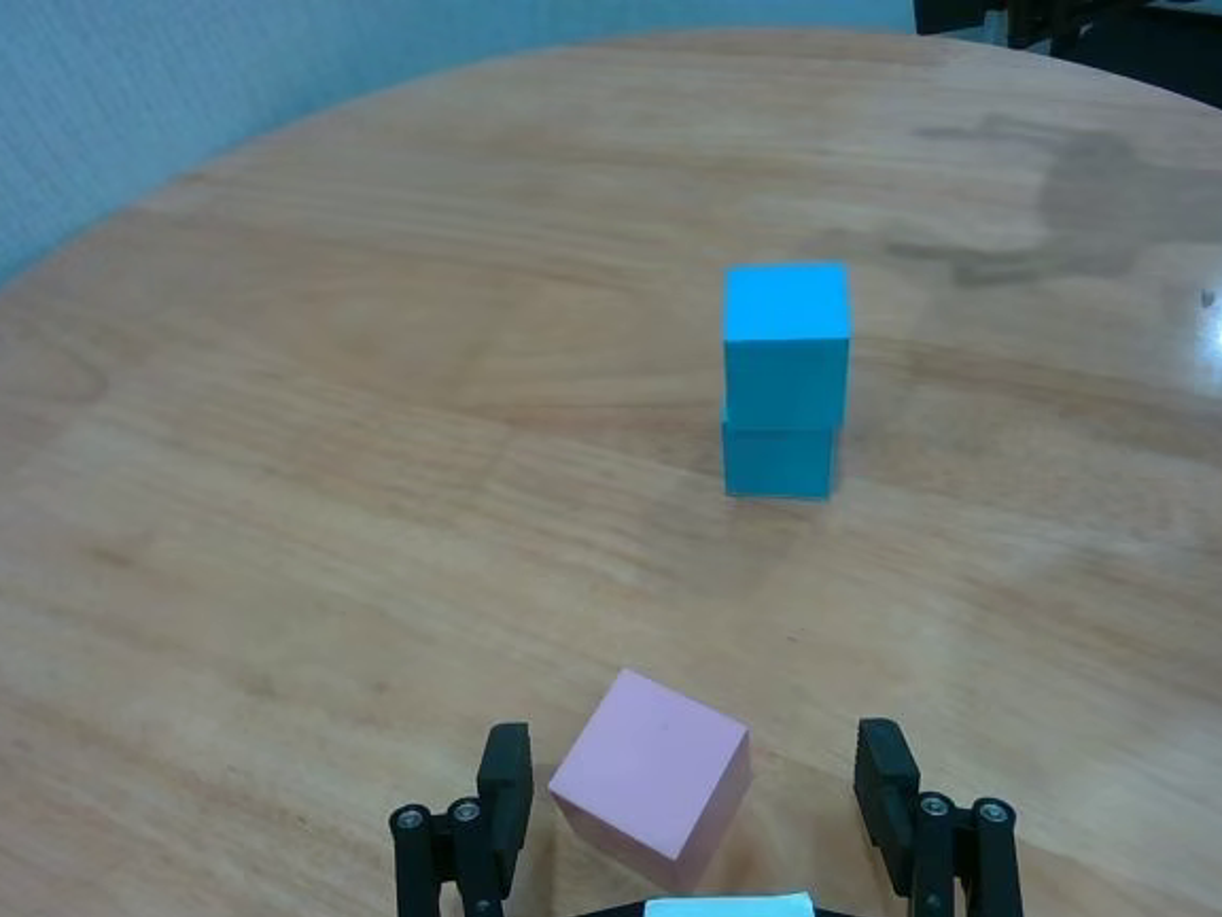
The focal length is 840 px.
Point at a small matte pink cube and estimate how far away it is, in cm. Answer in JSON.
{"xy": [652, 767], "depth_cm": 16.5}
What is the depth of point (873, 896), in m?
0.173
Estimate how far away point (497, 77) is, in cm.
44.5
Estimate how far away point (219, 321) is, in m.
0.335
